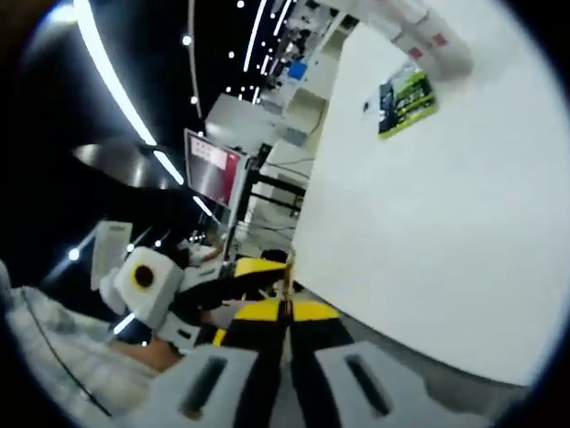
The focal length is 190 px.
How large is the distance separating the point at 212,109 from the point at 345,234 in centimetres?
481.6

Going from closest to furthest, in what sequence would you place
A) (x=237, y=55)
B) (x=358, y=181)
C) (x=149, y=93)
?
(x=358, y=181) → (x=149, y=93) → (x=237, y=55)

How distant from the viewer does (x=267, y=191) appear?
6.312 ft

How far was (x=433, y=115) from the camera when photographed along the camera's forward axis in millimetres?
152

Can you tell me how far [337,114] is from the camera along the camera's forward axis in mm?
480

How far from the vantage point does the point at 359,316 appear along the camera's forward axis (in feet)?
0.61

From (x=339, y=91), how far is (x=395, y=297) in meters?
0.62

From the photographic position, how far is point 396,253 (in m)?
0.17

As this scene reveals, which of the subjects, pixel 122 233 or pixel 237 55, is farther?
pixel 237 55

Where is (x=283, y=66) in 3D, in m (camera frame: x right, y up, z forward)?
(-0.043, 3.818, 3.898)

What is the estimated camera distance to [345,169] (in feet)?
1.13

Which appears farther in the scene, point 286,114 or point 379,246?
point 286,114

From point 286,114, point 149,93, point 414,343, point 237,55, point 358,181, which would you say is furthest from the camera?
point 237,55

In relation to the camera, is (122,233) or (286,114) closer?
(122,233)

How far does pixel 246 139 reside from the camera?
4.14m

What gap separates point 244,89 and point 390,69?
5.73m

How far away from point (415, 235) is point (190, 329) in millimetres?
225

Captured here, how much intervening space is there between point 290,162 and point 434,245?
1983 mm

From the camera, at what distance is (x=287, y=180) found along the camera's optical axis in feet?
6.66

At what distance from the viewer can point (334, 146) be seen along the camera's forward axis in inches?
16.93

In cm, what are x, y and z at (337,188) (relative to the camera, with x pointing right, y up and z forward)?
(10.0, 4.9, 35.3)

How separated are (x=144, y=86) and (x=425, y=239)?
319.0 centimetres

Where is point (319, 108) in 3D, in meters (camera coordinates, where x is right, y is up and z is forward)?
(0.668, 2.061, 3.314)
